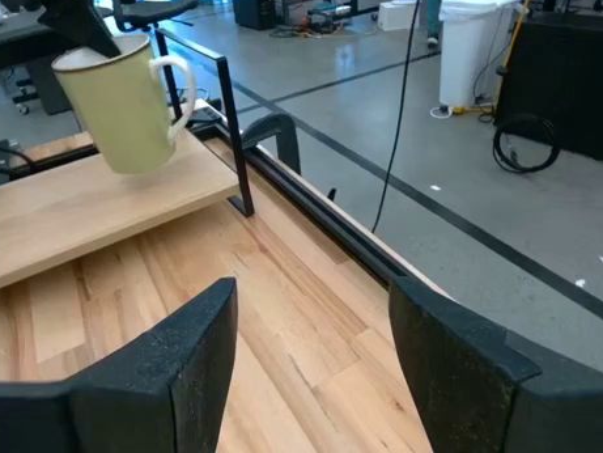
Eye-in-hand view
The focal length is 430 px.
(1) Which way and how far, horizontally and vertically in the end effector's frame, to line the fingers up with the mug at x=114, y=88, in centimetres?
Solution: left: 16.3, up: 3.1
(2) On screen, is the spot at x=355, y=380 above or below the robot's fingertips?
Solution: Below
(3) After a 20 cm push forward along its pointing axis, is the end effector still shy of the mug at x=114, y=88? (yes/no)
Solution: Yes
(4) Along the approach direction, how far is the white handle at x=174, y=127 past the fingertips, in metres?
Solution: 0.362
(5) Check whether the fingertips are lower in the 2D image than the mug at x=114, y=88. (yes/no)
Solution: Yes
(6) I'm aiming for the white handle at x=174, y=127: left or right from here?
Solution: left
